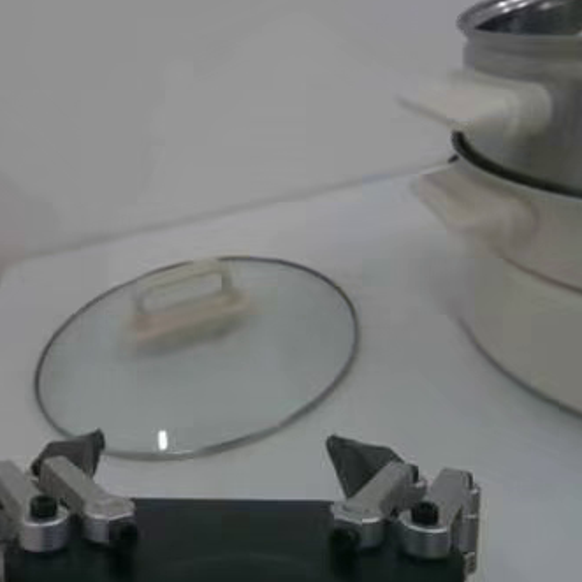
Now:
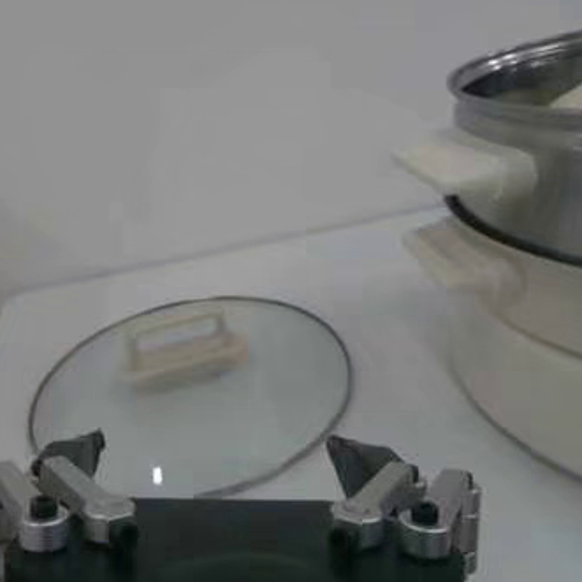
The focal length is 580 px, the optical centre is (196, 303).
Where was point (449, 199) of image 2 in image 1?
[458, 137]
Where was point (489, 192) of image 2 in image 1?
[502, 128]
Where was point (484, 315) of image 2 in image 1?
[493, 260]
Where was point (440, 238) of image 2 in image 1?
[450, 182]
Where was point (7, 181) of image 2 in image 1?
[4, 146]
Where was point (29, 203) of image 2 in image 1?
[26, 168]
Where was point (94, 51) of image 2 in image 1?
[88, 9]
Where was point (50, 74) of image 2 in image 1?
[44, 34]
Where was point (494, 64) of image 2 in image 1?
[504, 6]
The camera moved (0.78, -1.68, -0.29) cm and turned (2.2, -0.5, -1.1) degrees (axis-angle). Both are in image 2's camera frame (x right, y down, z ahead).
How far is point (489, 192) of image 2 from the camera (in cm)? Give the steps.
Same point in image 1: (502, 128)
Lens distortion: small
Without the rotation = (502, 128) rotated by (-2.2, 0.5, 1.1) degrees = (508, 157)
Disparity in y = 157 - 192 = -35 px
Pixels from centre = 157 - 303 = -146 px
Depth = (focal length * move down - pixels from centre * move ahead) / disparity = (580 * (-1.68) - (-146) * (-0.29)) / (-35) = (-974.4 - 42.34) / (-35) = -1016.74 / (-35) = 29.0 cm
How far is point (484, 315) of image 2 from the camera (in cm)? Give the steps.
Same point in image 1: (493, 260)
Lens distortion: small
Without the rotation = (493, 260) rotated by (-2.2, 0.5, 1.1) degrees = (499, 288)
Disparity in y = 288 - 315 = -27 px
Pixels from centre = 288 - 303 = -15 px
Depth = (focal length * move down - pixels from centre * move ahead) / disparity = (580 * (-1.68) - (-15) * (-0.29)) / (-27) = (-974.4 - 4.35) / (-27) = -978.75 / (-27) = 36.2 cm
